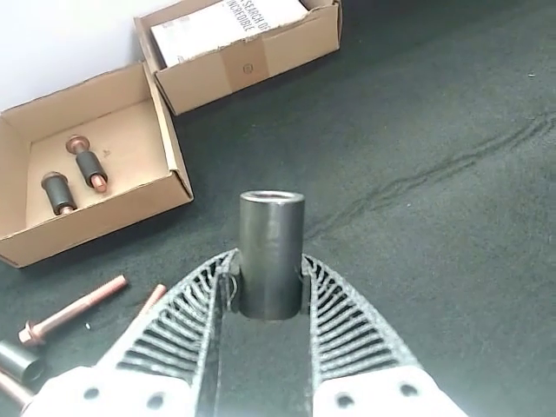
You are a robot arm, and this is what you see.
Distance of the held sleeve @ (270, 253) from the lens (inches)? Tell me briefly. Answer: About 4.6 inches from the camera.
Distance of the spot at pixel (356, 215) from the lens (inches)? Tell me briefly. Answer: That's 11.9 inches.
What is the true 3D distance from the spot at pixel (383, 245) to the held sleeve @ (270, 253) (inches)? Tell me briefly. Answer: Straight line: 7.3 inches.
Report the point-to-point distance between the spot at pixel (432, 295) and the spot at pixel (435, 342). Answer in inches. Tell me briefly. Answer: I get 1.2 inches.
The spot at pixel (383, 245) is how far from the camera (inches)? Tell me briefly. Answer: It's 11.1 inches away.
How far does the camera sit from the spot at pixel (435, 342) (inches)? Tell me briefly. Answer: The depth is 9.4 inches.
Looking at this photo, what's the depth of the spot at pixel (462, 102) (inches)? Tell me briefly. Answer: 13.5 inches or so.
